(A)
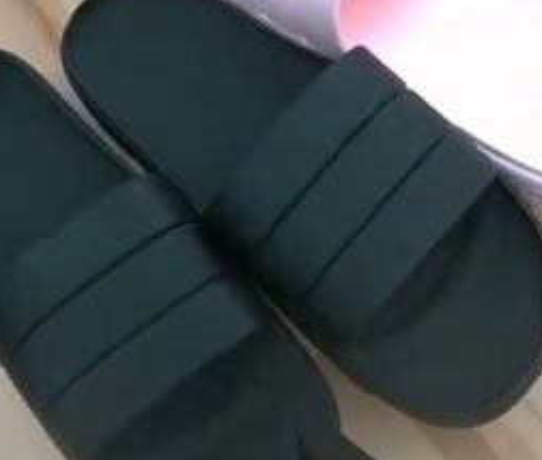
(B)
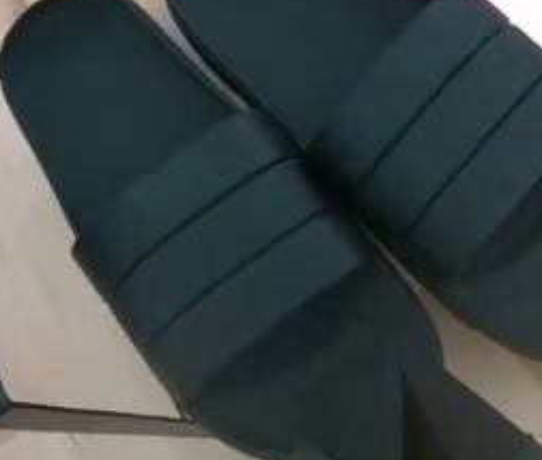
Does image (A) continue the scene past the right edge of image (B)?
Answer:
Yes.
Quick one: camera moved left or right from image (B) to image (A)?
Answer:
Right.
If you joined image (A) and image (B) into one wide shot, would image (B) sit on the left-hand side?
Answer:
Yes.
